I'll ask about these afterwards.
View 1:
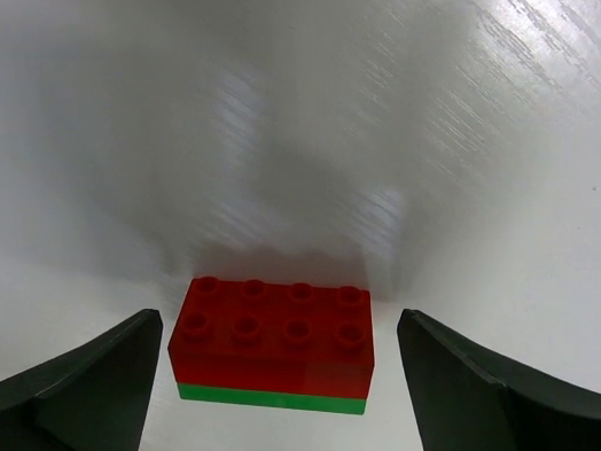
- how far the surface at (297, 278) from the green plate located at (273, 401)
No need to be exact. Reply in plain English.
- Straight-line distance, the surface at (297, 278) to the green plate located at (273, 401): 41 millimeters.
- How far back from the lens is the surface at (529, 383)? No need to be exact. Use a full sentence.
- Along the camera's viewing axis, the surface at (529, 383) is 82 millimeters out.
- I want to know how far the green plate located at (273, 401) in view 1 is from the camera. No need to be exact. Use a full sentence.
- The depth of the green plate located at (273, 401) in view 1 is 143 millimeters.
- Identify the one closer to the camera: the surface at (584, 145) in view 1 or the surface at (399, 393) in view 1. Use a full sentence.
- Of the surface at (584, 145) in view 1 and the surface at (399, 393) in view 1, the camera is closer to the surface at (584, 145) in view 1.
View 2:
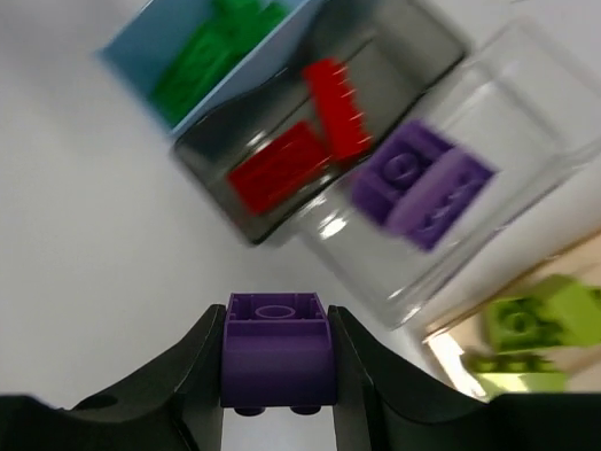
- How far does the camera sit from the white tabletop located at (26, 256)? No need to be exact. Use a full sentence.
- The range from the camera to the white tabletop located at (26, 256) is 345 millimeters.
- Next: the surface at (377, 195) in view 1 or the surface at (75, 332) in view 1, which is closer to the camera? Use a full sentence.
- Looking at the surface at (377, 195) in view 1 and the surface at (75, 332) in view 1, what sits nearer the lens is the surface at (377, 195) in view 1.
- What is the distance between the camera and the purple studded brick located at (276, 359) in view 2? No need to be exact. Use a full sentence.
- In camera coordinates, the purple studded brick located at (276, 359) in view 2 has a depth of 118 millimeters.
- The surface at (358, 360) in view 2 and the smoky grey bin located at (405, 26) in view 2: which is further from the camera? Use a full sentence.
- Between the surface at (358, 360) in view 2 and the smoky grey bin located at (405, 26) in view 2, the greater distance from the camera belongs to the smoky grey bin located at (405, 26) in view 2.
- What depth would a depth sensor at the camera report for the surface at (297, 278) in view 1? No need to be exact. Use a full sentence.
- In camera coordinates, the surface at (297, 278) in view 1 has a depth of 155 millimeters.
